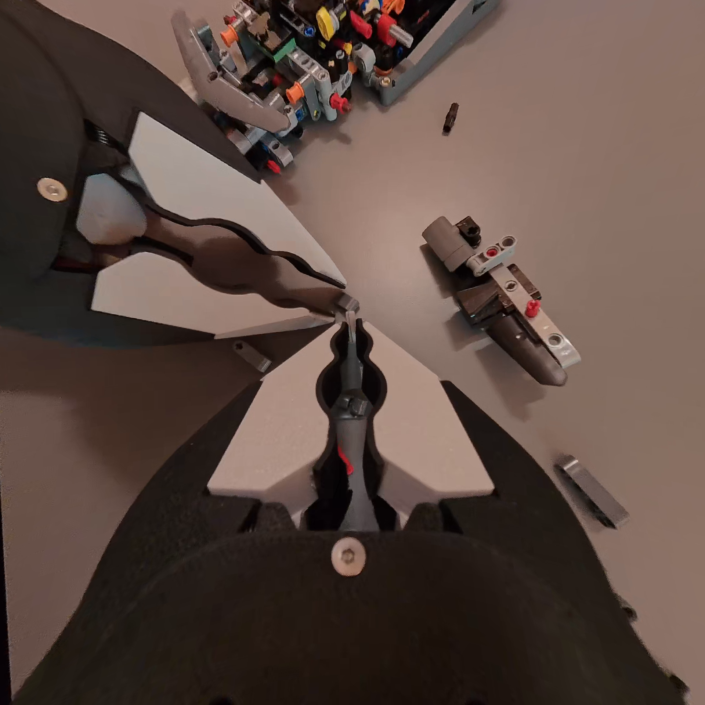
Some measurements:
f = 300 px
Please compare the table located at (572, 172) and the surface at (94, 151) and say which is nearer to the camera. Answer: the surface at (94, 151)
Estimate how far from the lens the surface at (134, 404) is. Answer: 179 mm
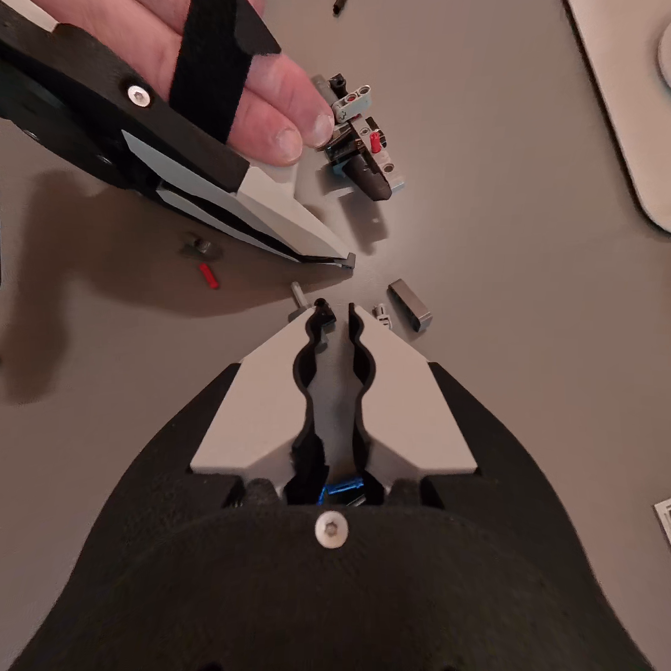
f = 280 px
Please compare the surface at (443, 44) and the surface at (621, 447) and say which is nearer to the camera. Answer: the surface at (621, 447)
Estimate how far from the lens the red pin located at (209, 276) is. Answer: 161 mm
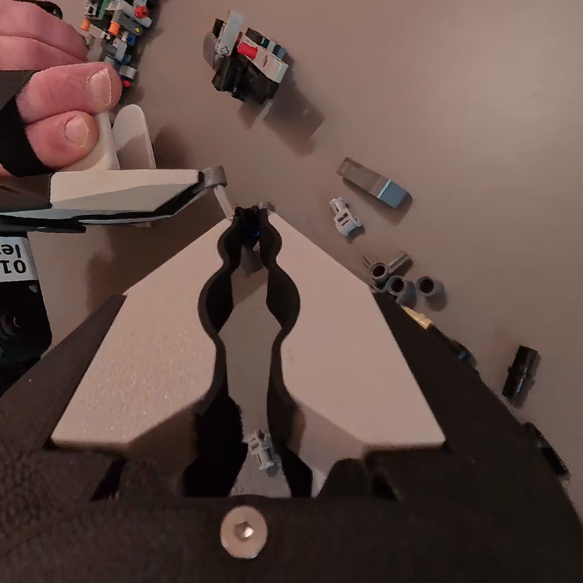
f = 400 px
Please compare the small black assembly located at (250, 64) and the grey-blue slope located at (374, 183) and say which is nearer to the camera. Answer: the grey-blue slope
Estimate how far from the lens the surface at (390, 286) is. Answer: 152 mm
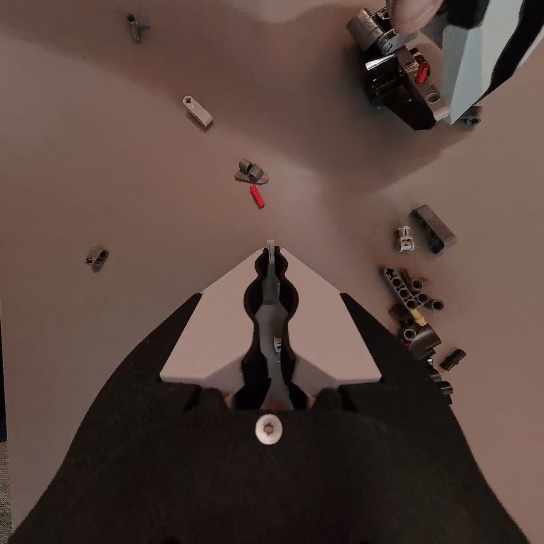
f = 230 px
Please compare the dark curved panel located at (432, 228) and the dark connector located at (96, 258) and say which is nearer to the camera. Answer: the dark curved panel
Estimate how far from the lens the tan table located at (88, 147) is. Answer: 178 mm
